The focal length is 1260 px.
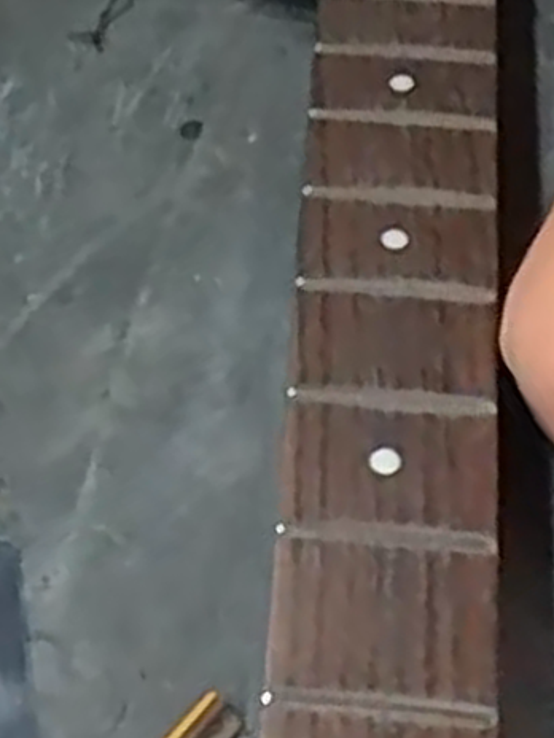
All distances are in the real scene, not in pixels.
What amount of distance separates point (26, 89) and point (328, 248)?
0.119m

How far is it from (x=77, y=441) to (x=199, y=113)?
0.113 meters

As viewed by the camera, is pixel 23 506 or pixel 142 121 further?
pixel 142 121

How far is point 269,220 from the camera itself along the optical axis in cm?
32.8

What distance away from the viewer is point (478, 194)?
0.956 ft

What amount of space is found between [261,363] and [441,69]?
3.57 inches

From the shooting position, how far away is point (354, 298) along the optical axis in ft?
0.893

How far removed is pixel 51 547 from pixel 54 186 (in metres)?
0.110

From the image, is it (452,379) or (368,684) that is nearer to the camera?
(368,684)

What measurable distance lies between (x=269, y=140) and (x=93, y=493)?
120mm

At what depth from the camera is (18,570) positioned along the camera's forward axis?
261mm

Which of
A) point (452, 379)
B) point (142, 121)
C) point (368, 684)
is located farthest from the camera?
point (142, 121)

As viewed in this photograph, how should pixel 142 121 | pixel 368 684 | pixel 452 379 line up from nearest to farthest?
1. pixel 368 684
2. pixel 452 379
3. pixel 142 121

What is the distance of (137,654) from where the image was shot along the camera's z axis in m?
0.252

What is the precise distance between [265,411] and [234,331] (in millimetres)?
25

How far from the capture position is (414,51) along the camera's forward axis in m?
0.325

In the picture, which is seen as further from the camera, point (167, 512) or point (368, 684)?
point (167, 512)

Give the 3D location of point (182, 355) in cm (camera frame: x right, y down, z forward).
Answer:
(-2.3, -0.3, 29.9)

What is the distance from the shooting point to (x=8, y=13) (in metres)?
0.372

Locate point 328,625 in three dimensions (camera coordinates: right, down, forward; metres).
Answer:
(0.009, 0.046, 0.226)

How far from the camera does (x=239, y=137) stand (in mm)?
345

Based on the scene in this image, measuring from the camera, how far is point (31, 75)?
1.165 ft

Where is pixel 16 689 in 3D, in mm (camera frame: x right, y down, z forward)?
(-51, 63, 244)
